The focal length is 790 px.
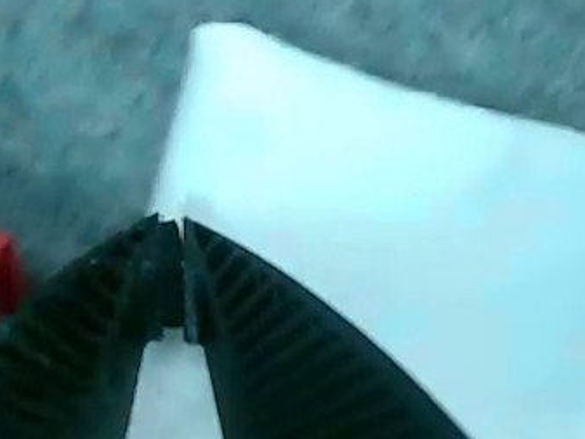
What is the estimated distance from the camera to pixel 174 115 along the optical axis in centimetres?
14.5

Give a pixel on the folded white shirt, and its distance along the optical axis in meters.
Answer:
(466, 252), 0.147 meters

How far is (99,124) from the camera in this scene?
0.142m

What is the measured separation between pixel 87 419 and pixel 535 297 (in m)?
0.091

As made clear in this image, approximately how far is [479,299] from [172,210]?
2.29 inches

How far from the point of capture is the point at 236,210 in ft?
0.454

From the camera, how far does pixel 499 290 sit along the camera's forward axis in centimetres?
14.9

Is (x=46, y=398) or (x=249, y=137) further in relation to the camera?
(x=249, y=137)

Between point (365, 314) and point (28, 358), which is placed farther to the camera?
point (365, 314)

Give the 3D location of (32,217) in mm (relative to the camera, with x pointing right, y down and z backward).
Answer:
(-48, 0, -144)

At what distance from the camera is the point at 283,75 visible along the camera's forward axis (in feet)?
0.437

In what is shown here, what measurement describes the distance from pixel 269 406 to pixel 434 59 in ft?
0.281

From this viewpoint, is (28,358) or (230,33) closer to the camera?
(28,358)

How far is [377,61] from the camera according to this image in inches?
5.96

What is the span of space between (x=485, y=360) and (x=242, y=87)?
67mm

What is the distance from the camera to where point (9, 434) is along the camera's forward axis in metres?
0.086

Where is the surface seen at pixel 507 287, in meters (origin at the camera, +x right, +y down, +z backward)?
(0.039, 0.012, -0.149)

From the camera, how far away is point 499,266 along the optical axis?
148 mm
